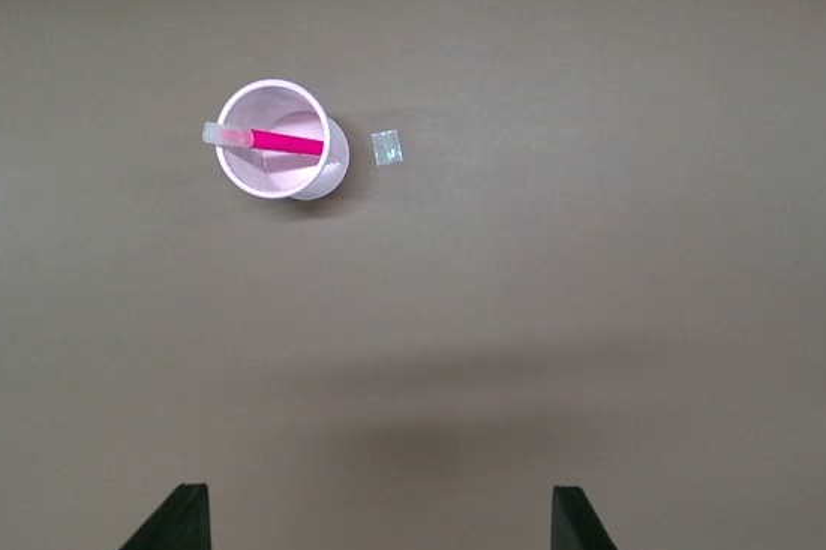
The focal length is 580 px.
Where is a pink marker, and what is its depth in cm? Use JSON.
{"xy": [216, 134], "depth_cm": 43.3}
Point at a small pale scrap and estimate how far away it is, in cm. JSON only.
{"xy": [387, 144], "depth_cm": 52.8}
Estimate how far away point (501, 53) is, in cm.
51.5
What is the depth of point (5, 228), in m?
0.552
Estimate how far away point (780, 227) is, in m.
0.520
